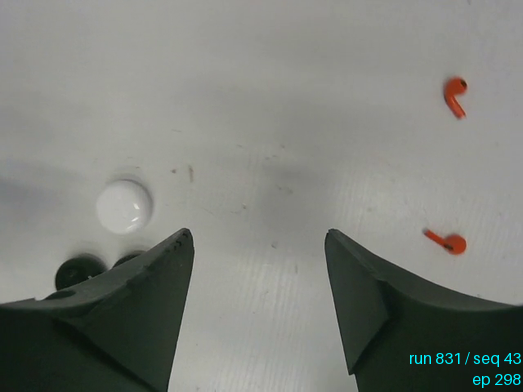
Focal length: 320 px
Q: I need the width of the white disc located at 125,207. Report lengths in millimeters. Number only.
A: 50
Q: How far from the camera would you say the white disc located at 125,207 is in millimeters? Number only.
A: 278
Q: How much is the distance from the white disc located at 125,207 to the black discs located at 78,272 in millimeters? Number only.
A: 80
